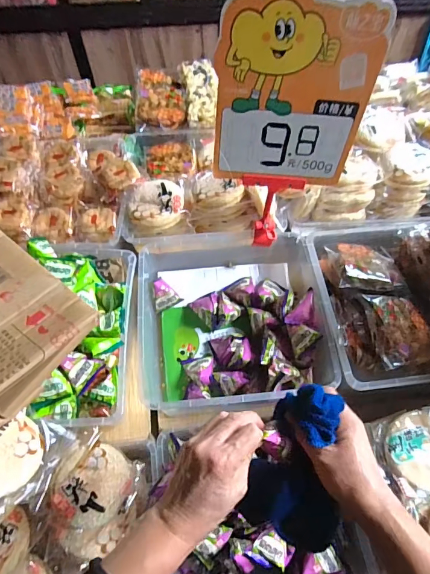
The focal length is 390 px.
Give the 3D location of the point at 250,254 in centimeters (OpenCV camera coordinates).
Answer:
(7.1, -6.3, 78.8)

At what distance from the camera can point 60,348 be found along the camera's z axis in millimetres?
501

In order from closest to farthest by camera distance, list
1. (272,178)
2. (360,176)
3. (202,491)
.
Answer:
(202,491) → (272,178) → (360,176)

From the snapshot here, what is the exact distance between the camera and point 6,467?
1.568 ft

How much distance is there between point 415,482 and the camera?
512mm

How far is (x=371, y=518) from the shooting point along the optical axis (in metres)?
0.338

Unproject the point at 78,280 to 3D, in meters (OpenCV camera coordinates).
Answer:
(-0.228, -0.010, 0.667)

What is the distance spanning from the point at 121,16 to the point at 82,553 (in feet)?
5.715

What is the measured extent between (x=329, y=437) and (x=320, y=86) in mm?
432

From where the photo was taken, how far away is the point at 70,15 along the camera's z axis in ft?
5.070

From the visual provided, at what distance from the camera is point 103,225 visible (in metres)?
0.731

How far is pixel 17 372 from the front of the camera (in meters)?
0.469

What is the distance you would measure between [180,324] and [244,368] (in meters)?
0.149

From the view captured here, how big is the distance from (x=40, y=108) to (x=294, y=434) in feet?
2.923

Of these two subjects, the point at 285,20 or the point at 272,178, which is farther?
the point at 272,178

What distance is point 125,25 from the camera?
5.217 ft

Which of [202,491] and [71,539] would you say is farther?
[71,539]

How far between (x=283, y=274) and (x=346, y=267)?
0.126m

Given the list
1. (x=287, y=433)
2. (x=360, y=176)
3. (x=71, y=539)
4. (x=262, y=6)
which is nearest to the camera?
(x=287, y=433)

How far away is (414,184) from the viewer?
0.721m

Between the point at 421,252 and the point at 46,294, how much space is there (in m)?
0.595

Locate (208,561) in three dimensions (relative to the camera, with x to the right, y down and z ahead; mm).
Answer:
(-10, 398, 546)

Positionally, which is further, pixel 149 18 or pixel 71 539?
pixel 149 18
